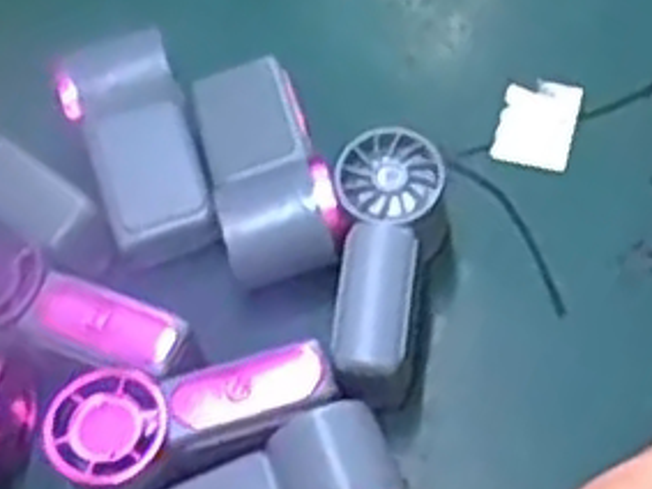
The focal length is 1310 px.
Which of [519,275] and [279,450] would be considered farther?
[519,275]

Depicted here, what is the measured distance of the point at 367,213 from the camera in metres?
0.467

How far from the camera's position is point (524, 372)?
1.545 feet

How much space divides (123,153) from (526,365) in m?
0.169

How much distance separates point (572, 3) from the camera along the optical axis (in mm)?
541

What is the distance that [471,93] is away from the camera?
21.09 inches

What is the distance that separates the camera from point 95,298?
1.542ft

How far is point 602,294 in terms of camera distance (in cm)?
48.2

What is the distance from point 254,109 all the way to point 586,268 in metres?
0.141

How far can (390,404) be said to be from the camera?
465 millimetres

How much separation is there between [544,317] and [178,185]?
0.145 metres

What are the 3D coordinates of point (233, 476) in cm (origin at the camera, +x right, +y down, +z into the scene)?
(-3.0, 7.7, 43.9)

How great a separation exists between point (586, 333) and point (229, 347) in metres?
0.134

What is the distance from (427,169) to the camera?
18.49 inches

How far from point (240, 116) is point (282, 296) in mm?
71

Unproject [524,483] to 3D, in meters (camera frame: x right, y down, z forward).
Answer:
(0.068, 0.083, 0.448)

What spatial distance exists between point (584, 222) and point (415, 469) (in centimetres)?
11.8

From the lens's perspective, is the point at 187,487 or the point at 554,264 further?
the point at 554,264

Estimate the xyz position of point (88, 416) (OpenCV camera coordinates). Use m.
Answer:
(-0.077, 0.056, 0.440)

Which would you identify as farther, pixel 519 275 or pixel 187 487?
pixel 519 275

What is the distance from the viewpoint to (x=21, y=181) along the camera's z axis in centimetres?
50.0
